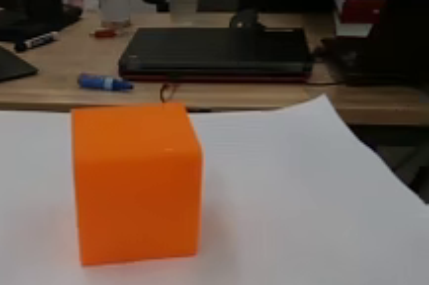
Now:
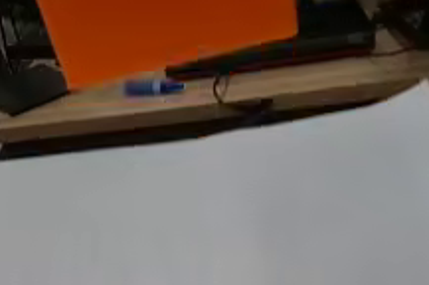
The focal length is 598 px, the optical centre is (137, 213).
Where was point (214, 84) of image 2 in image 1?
[161, 89]
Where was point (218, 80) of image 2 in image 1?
[166, 86]
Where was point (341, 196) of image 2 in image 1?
[236, 169]
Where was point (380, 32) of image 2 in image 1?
[318, 65]
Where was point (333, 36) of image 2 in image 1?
[275, 62]
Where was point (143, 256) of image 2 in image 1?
[67, 194]
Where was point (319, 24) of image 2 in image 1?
[264, 50]
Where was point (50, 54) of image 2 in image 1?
[11, 38]
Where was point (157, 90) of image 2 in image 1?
[108, 86]
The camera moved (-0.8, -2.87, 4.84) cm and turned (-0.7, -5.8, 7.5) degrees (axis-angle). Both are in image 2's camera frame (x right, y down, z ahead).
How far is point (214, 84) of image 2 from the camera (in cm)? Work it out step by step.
Match in image 1: (161, 89)
Lens distortion: small
With the camera's turn undone = (161, 89) rotated by (0.7, 5.8, -7.5) degrees = (205, 74)
Shift in y = 74 - 84 = -10 px
Pixels from centre = 74 - 213 = -139 px
Depth = (focal length * move down - pixels from centre * move ahead) / shift = (598 * (-2.87) - (-139) * 4.84) / (-10) = (-1716.26 - (-672.76)) / (-10) = -1043.5 / (-10) = 104.3 cm
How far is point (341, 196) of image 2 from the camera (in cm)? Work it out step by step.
Match in image 1: (236, 169)
Lens distortion: small
With the camera's turn undone = (236, 169) rotated by (0.7, 5.8, -7.5) degrees = (292, 144)
Shift in y = 144 - 196 = -52 px
Pixels from centre = 144 - 213 = -69 px
Depth = (focal length * move down - pixels from centre * move ahead) / shift = (598 * (-2.87) - (-69) * 4.84) / (-52) = (-1716.26 - (-333.96)) / (-52) = -1382.3 / (-52) = 26.6 cm
